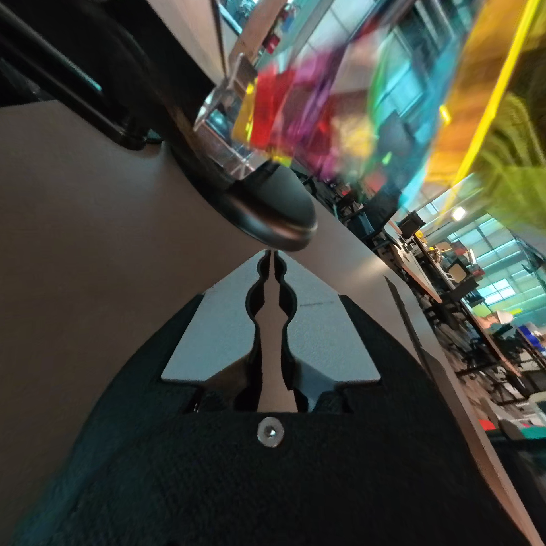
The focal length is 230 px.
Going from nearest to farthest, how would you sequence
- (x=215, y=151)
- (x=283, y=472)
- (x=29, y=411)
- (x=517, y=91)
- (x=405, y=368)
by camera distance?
1. (x=283, y=472)
2. (x=405, y=368)
3. (x=29, y=411)
4. (x=215, y=151)
5. (x=517, y=91)

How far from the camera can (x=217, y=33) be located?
0.10 m

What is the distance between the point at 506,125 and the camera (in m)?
4.04

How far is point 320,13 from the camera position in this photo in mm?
4946

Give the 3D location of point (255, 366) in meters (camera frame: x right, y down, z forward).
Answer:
(-0.013, 0.067, 0.166)

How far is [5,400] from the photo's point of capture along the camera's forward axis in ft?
0.28

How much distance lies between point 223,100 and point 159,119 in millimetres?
30

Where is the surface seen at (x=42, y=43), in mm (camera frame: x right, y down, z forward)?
(-85, -85, 84)

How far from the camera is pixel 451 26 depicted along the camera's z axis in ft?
10.90

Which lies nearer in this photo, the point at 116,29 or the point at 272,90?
the point at 116,29

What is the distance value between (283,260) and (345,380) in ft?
0.23

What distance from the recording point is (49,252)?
121 millimetres

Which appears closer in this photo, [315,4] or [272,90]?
[272,90]

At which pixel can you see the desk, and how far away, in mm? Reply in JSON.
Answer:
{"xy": [88, 236], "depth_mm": 140}

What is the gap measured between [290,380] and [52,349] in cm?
10.6

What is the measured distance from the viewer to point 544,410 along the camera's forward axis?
1.14 metres

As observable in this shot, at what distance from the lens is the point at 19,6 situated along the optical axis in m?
0.07

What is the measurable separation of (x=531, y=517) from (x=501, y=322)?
3.75 m
